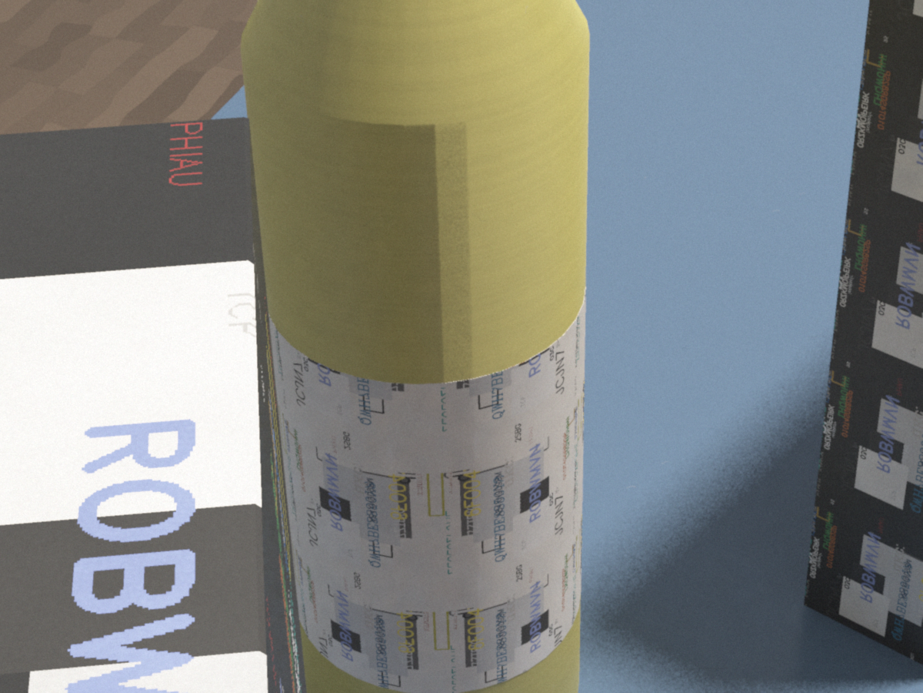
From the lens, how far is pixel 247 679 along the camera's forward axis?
0.244 metres

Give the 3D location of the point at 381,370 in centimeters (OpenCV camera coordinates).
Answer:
(-2.1, 0.6, 52.0)

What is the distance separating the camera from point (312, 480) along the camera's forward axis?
0.559 m

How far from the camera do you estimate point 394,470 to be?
53.9 centimetres

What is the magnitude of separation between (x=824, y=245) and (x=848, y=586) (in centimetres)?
22.5

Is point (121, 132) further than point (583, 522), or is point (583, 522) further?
point (583, 522)

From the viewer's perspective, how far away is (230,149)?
0.342m

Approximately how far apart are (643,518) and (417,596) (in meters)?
0.161

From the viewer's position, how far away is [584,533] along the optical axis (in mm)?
703

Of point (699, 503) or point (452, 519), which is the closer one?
point (452, 519)

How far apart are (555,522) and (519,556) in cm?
1.5

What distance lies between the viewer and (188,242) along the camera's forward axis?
1.048 ft

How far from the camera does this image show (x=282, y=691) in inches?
11.56

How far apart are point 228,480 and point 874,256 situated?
13.50 inches

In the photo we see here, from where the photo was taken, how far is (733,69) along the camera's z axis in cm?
96.0

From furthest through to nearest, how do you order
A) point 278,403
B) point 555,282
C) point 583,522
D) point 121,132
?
point 583,522, point 278,403, point 555,282, point 121,132

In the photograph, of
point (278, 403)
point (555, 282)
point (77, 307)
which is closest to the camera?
point (77, 307)

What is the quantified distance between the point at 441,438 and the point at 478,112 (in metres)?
0.097

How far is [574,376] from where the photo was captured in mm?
553

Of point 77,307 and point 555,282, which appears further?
point 555,282

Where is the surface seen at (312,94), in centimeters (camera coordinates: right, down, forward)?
(-3.5, -6.0, 48.0)

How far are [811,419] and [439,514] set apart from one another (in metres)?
0.244

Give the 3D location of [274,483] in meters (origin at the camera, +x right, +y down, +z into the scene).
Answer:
(-0.031, 0.022, 0.330)
